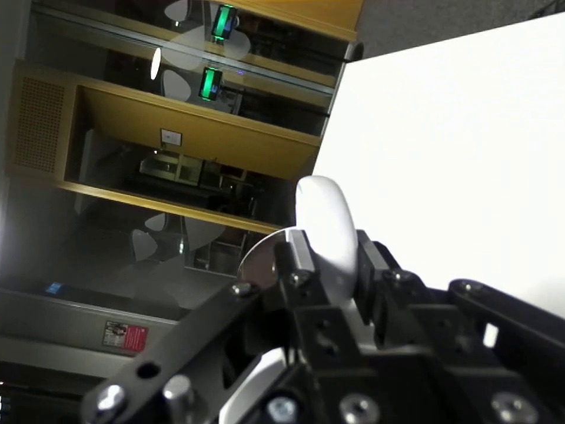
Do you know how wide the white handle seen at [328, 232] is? roughly 1.9 centimetres
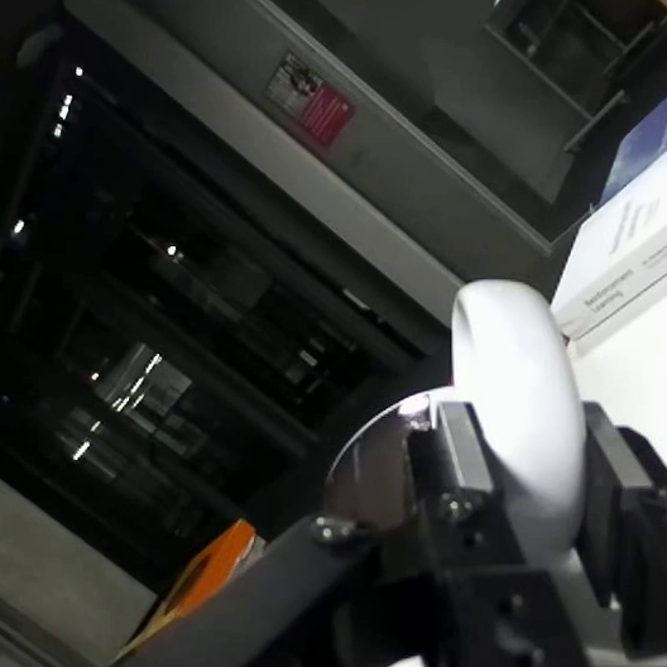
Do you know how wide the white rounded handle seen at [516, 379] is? roughly 1.8 centimetres
